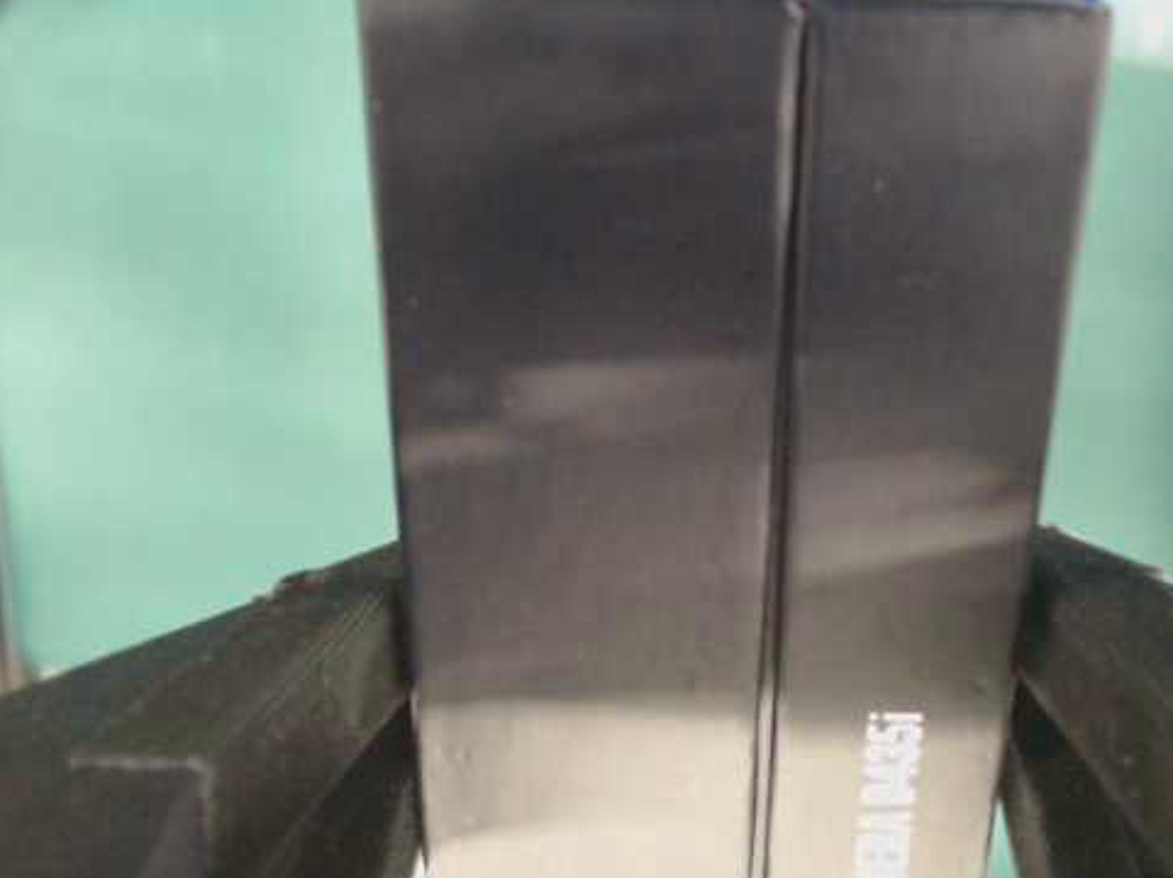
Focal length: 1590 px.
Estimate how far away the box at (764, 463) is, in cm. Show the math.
Real span ≈ 4.8 cm
Opposite edges: (398, 463), (1042, 463)
Span in the image = 1042 − 398 = 644 px
Depth = focal length × real span ÷ span in the image = 1590 × 4.8 ÷ 644 = 11.9 cm
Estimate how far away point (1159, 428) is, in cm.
42.6
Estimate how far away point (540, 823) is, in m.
0.136
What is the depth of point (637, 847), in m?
0.137
